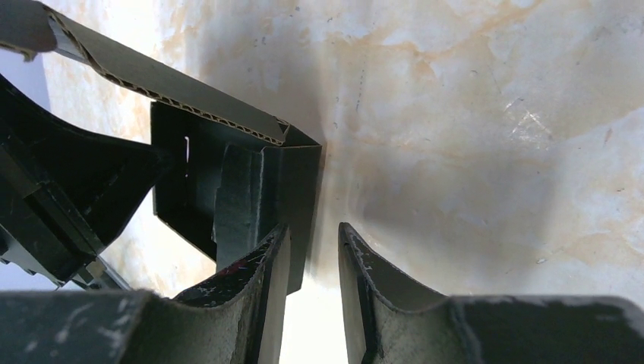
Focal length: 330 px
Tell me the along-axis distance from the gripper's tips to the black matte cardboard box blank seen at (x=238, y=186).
2.0 cm
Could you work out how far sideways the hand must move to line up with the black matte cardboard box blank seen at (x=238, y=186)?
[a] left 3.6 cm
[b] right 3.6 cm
a
